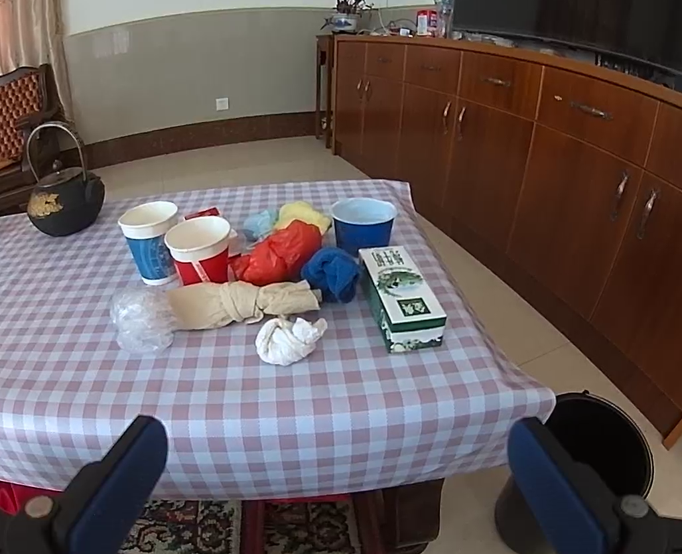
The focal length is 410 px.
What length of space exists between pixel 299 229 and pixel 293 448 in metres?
0.223

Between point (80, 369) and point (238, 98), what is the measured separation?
8.732 ft

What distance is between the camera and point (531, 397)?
0.327 m

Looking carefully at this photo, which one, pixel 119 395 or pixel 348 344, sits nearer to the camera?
pixel 119 395

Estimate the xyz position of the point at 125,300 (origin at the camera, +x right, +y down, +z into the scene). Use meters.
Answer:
(-0.204, 0.020, 0.344)

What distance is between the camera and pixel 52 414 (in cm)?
28.0

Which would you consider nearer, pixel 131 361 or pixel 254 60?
pixel 131 361

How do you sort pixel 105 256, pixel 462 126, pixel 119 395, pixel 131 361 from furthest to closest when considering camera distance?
1. pixel 462 126
2. pixel 105 256
3. pixel 131 361
4. pixel 119 395

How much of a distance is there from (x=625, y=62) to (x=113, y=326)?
148.8cm

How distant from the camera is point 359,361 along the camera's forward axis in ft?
1.170

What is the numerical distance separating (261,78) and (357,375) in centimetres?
271.8

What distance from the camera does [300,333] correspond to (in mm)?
338

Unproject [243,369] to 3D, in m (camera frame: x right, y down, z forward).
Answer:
(-0.086, 0.081, 0.346)

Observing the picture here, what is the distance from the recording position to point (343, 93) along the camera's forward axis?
219.9cm

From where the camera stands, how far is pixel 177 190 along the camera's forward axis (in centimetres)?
200.6

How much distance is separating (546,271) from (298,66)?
89.76 inches

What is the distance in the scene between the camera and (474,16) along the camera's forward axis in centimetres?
144.3

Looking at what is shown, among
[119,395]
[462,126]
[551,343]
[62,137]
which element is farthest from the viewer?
[62,137]

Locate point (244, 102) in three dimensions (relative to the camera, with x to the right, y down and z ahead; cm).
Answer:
(-67.0, -123.6, 261.3)

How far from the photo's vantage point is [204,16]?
2.175 meters

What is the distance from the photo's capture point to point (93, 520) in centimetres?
5.9

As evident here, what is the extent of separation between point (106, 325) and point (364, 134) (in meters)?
1.907

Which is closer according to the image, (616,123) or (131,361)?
(131,361)
